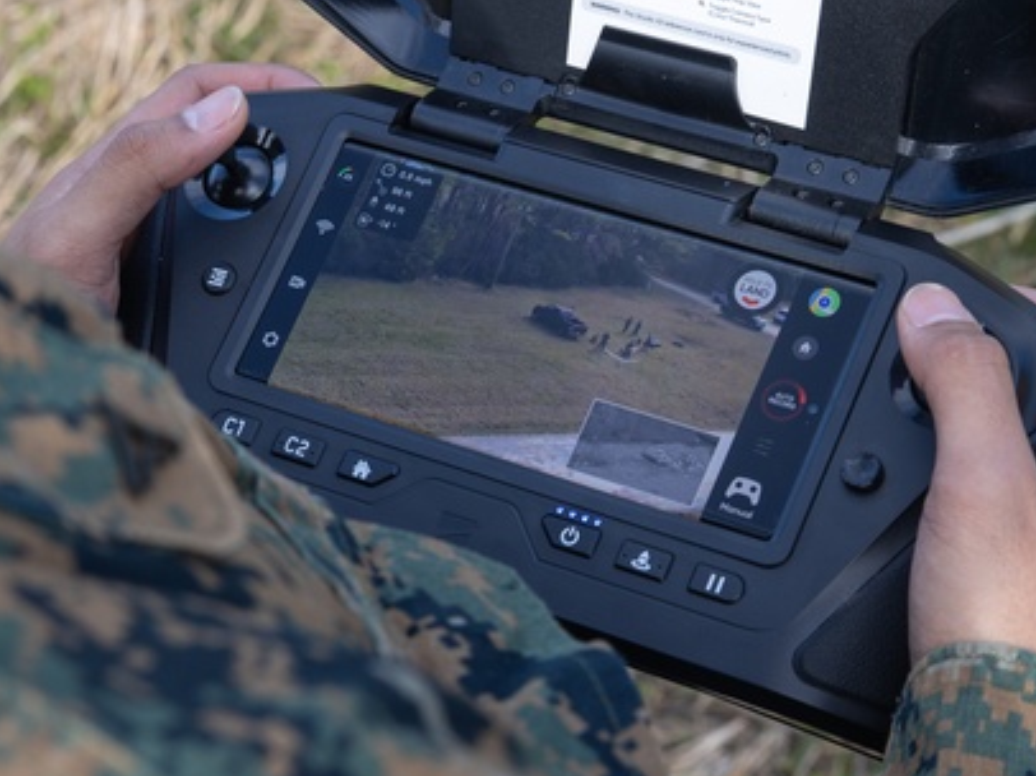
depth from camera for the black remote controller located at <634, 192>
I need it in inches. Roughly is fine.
approx. 32 inches
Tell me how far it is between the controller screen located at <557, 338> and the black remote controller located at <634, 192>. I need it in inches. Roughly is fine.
approx. 2 inches
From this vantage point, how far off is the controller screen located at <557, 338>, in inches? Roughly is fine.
approx. 32 inches
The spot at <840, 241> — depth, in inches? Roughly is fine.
approx. 31 inches
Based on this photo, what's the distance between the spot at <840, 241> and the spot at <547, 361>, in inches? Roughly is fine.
approx. 3 inches
